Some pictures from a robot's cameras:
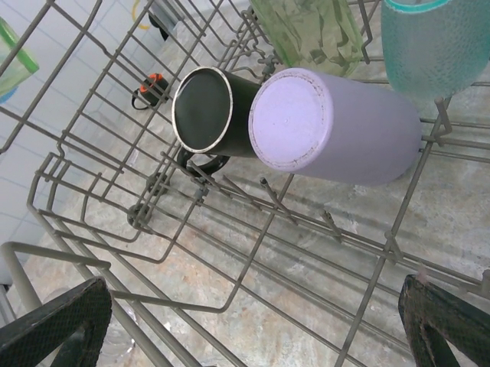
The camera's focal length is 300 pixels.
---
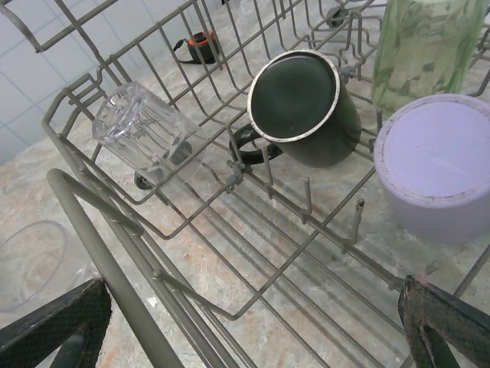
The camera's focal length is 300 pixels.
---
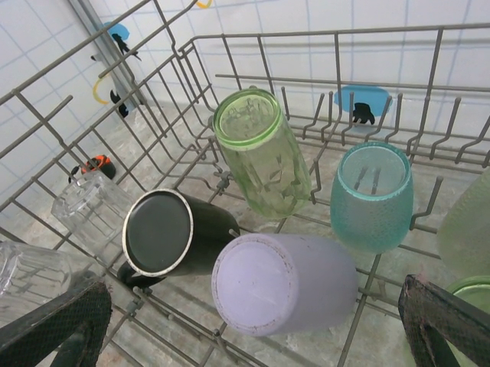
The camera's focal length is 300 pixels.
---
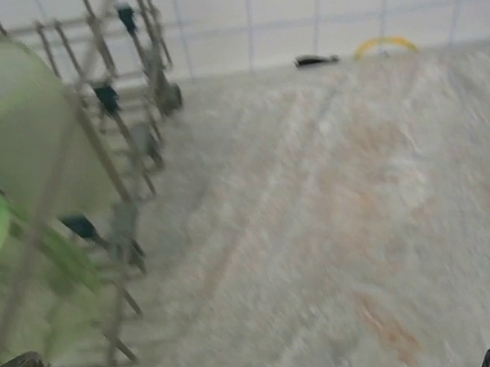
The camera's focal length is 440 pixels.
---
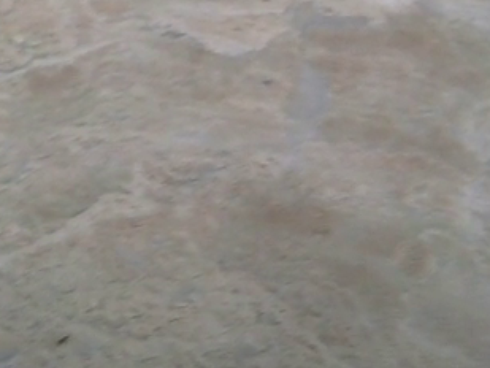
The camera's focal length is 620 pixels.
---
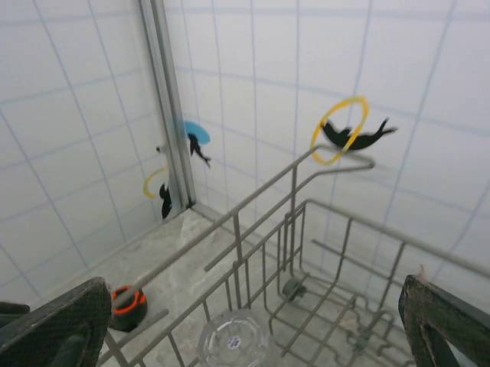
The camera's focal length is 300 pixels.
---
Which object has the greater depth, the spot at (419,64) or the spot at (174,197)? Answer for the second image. spot at (174,197)
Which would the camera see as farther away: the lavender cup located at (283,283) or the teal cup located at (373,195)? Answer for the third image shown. teal cup
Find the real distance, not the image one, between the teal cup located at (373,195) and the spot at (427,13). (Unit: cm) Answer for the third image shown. 26.8
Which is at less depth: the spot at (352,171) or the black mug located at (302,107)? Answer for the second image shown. black mug located at (302,107)
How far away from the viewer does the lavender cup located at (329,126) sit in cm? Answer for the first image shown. 15.7
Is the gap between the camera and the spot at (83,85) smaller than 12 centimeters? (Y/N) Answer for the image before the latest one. N
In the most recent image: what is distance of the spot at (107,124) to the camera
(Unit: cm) 50.4
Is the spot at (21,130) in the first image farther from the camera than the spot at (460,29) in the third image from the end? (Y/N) Y
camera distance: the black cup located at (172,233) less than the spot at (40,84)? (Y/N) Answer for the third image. Y
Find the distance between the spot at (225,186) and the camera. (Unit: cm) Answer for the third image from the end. 38.4
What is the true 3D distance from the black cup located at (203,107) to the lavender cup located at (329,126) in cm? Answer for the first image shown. 15.0
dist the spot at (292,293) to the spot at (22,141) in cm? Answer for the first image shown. 61.9
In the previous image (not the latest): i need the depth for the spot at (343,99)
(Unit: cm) 17.5
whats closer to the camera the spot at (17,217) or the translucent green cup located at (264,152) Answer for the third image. translucent green cup located at (264,152)
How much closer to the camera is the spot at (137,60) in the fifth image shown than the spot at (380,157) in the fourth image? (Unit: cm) 20.5
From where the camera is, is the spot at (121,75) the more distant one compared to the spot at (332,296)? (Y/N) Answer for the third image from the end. Y
